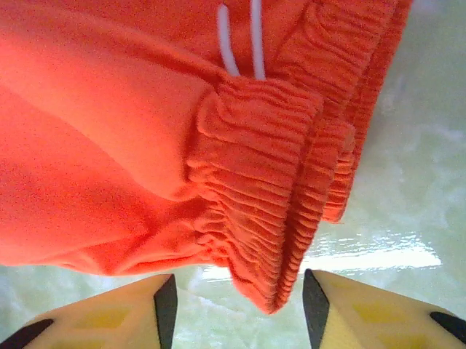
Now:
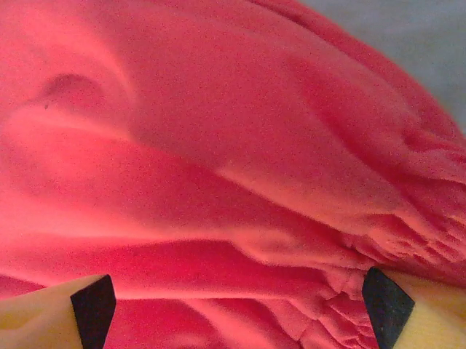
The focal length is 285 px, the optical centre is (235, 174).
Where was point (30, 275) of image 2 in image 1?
out of view
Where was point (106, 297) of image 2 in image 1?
on the gripper
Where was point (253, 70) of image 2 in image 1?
out of view
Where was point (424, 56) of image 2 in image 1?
out of view
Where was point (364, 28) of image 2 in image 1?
out of view
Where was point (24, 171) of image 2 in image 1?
out of view
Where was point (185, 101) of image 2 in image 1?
out of view
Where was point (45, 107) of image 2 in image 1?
out of view
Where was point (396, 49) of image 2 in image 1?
out of view
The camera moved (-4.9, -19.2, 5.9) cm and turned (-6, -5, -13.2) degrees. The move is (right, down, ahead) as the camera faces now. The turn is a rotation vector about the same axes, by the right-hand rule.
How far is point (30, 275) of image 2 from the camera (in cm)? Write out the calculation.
In image 1: out of view, so can't triangulate
Estimated depth: about 15.4 cm
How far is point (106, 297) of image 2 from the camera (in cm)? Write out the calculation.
In image 1: it moves with the camera, so can't triangulate
Estimated depth: about 9.6 cm
